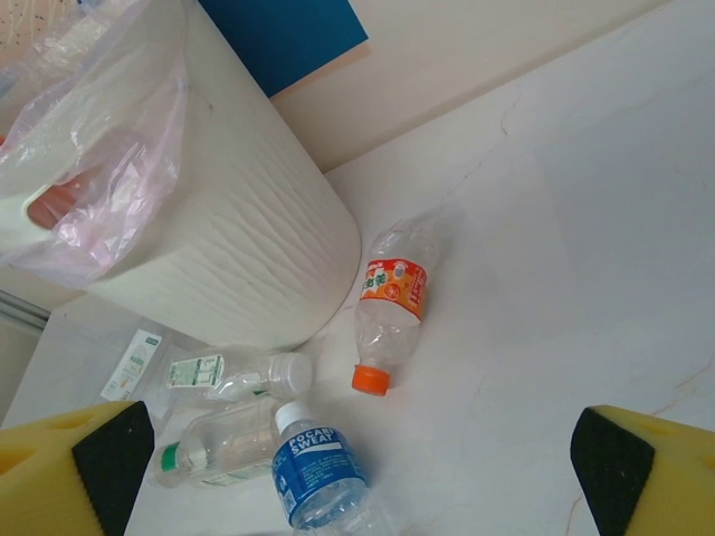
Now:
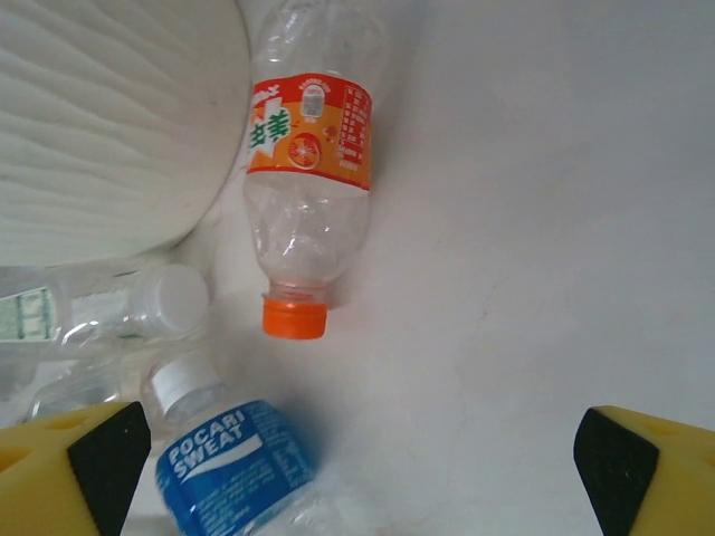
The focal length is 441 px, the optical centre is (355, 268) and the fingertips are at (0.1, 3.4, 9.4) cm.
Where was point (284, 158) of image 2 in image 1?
[382, 293]
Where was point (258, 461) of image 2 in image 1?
[339, 454]
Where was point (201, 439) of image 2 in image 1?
[309, 435]
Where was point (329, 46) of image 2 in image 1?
[409, 249]
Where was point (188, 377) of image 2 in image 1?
[300, 412]
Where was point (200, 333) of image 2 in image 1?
[303, 400]
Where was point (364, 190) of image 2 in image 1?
[418, 319]
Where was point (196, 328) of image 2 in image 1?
[302, 395]
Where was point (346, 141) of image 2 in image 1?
[412, 291]
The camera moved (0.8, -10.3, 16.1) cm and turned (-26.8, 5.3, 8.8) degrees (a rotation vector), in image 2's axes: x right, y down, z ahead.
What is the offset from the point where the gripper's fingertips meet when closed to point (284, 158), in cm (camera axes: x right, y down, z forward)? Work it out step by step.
Match in image 1: (382, 293)
Lens distortion: small
With the camera's turn undone = (382, 293) rotated by (26.8, -5.3, -8.8) degrees = (328, 75)
Disparity in y = 75 - 158 = -83 px
Pixels from centre = 75 - 268 = -193 px
Depth = (focal length * move down - pixels from centre * move ahead) / disparity = (441 * (-10.3) - (-193) * 16.1) / (-83) = (-4542.3 - (-3107.3)) / (-83) = -1435 / (-83) = 17.3 cm
Right of the camera = (x - centre x) * depth / focal length = (284 - 355) * 17.3 / 441 = -2.8 cm
Down from the camera = (y - centre y) * depth / focal length = (158 - 268) * 17.3 / 441 = -4.3 cm
Offset = (right, down, depth) - fingertips = (-2.8, -4.3, 17.3) - (0.1, 3.4, 9.4) = (-2.9, -7.7, 7.9) cm
Between the fingers? no
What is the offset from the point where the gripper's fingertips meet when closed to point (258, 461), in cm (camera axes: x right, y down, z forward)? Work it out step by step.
Match in image 1: (339, 454)
Lens distortion: small
With the camera's turn undone = (339, 454) rotated by (26.8, -5.3, -8.8) degrees = (312, 242)
Disparity in y = 242 - 461 = -219 px
Pixels from centre = 242 - 268 = -26 px
Depth = (focal length * move down - pixels from centre * move ahead) / disparity = (441 * (-10.3) - (-26) * 16.1) / (-219) = (-4542.3 - (-418.6)) / (-219) = -4123.7 / (-219) = 18.8 cm
Right of the camera = (x - centre x) * depth / focal length = (258 - 355) * 18.8 / 441 = -4.1 cm
Down from the camera = (y - centre y) * depth / focal length = (461 - 268) * 18.8 / 441 = 8.2 cm
Offset = (right, down, depth) - fingertips = (-4.1, 8.2, 18.8) - (0.1, 3.4, 9.4) = (-4.2, 4.8, 9.4) cm
Between the fingers? no
